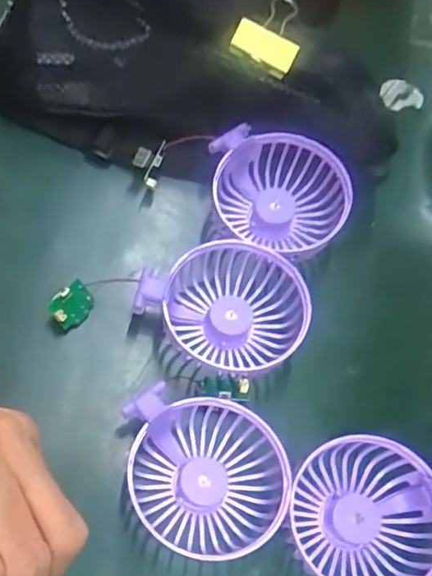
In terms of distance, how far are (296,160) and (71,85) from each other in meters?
0.165

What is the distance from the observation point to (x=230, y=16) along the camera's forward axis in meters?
0.420

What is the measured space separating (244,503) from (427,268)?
21.5 cm

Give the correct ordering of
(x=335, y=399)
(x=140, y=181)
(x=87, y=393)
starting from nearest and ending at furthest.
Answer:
(x=87, y=393) → (x=335, y=399) → (x=140, y=181)

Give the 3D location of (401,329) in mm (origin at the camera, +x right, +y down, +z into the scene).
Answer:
(119, 32, 404)

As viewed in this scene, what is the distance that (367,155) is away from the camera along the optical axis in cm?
43.0

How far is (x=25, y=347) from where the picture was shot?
1.172 feet

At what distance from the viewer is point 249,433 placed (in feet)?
1.105

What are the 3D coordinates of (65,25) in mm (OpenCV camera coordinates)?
(-104, -170, 408)

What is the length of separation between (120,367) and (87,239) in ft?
0.329

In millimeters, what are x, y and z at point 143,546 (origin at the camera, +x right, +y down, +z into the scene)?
(-41, 151, 308)

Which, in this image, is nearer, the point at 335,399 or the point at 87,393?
the point at 87,393

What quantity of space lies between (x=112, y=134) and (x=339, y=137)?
0.154 meters

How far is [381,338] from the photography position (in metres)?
0.401

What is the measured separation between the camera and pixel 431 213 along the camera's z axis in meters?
0.463

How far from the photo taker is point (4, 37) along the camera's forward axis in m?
0.415

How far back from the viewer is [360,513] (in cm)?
32.2

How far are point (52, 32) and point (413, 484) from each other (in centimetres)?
37.0

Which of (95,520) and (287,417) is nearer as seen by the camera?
(95,520)

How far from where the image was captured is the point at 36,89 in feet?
1.390

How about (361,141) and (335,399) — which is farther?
(361,141)

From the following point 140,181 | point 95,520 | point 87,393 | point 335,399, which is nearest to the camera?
point 95,520
